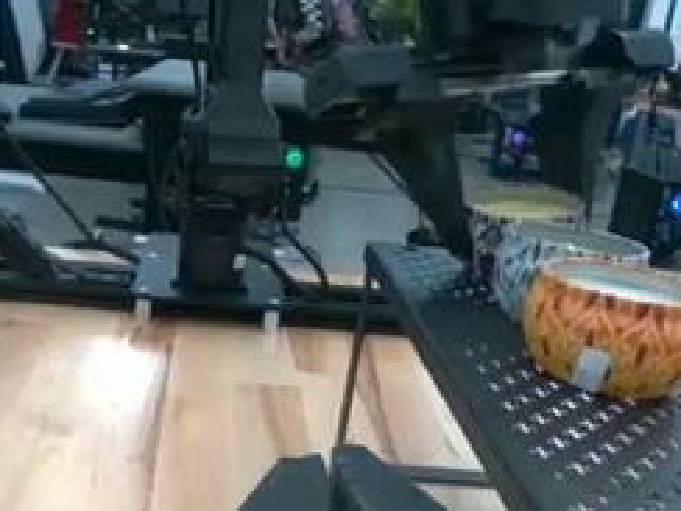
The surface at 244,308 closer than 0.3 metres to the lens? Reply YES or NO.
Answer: NO
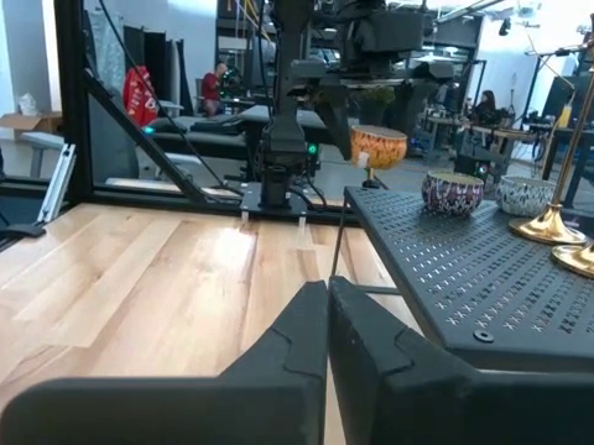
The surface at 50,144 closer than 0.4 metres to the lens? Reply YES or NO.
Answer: NO
